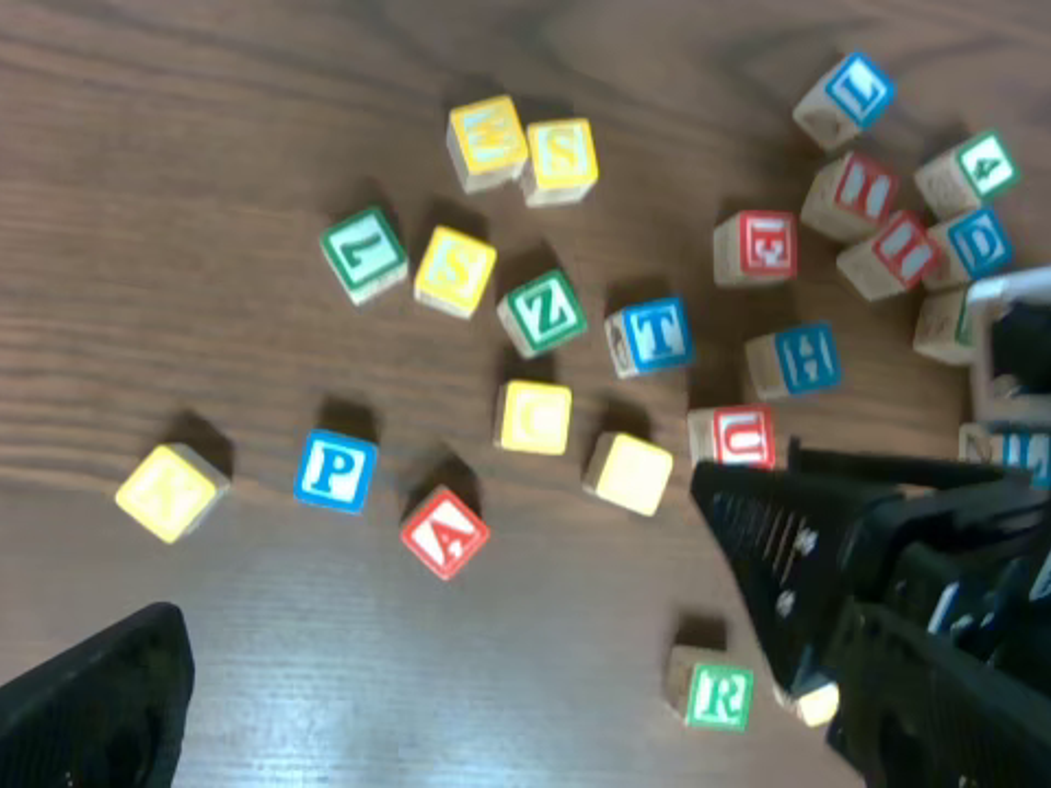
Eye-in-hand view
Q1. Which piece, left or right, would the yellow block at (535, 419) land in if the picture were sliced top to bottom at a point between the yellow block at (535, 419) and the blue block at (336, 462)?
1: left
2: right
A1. 2

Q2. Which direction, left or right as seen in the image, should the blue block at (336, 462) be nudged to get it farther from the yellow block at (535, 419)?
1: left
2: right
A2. 1

